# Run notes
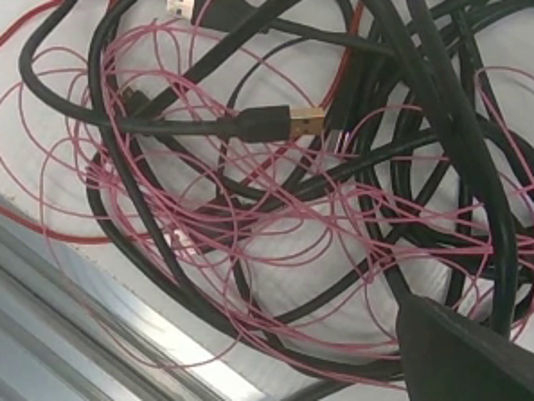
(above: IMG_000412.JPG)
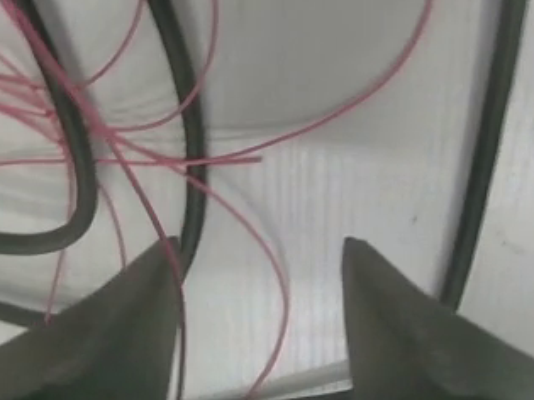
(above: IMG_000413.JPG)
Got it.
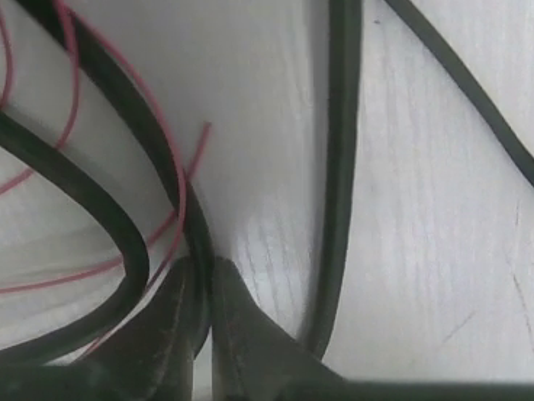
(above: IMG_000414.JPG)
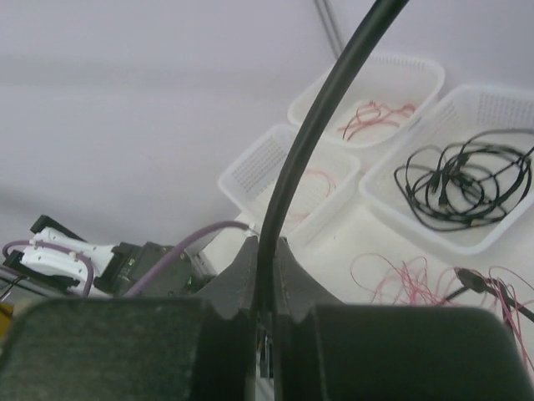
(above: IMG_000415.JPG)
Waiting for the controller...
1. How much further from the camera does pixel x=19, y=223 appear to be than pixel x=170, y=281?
411 mm
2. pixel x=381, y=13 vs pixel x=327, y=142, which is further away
pixel x=327, y=142
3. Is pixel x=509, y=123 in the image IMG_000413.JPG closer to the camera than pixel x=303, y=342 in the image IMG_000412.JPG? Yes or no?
yes
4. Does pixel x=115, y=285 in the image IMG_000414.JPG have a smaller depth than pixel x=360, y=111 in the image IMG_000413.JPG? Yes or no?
yes
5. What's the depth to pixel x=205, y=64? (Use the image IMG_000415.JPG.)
776 mm
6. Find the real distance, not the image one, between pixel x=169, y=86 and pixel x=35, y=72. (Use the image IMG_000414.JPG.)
28 mm
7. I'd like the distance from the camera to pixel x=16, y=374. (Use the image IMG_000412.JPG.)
354 mm
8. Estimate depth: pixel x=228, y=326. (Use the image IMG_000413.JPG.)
222 mm
